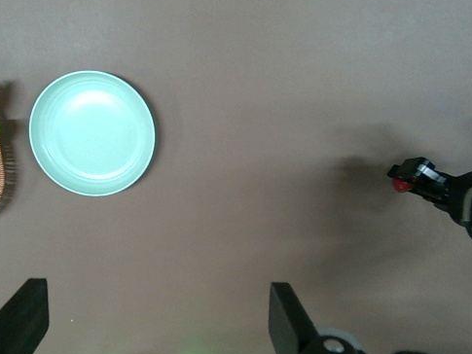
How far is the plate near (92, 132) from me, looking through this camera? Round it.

Approximately 61 centimeters

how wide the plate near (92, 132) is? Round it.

Approximately 20 centimeters

